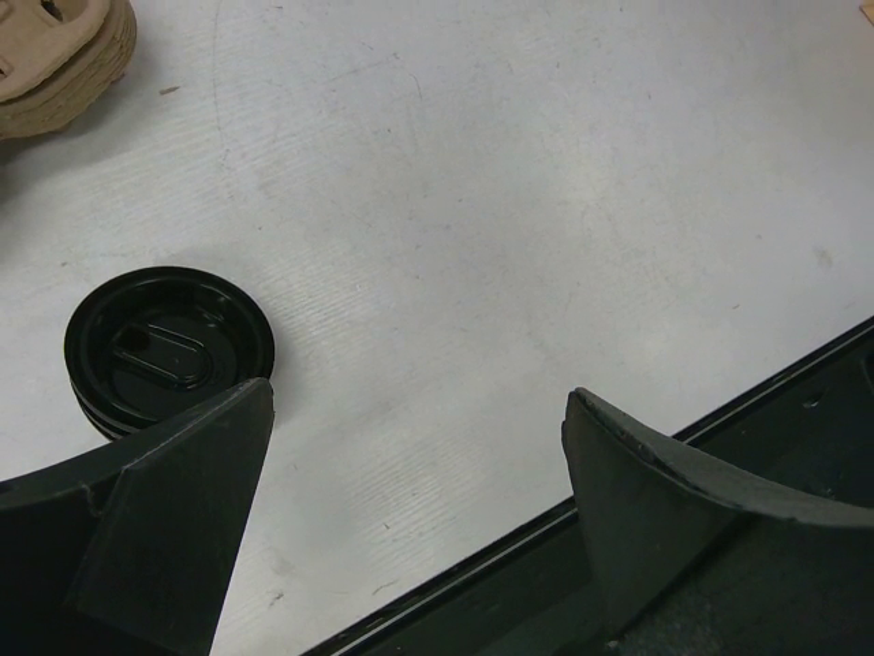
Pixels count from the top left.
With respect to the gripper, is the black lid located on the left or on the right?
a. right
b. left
b
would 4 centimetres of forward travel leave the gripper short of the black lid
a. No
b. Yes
b
